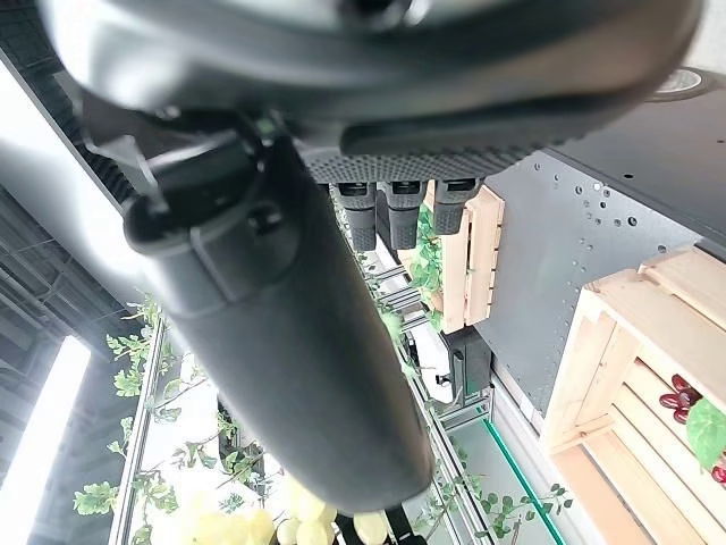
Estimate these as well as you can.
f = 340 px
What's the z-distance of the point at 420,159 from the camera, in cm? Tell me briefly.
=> The depth is 7.8 cm.
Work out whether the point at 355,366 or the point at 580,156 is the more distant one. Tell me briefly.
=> Farther: the point at 580,156
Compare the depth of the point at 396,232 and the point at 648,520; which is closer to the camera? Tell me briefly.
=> The point at 396,232 is closest.
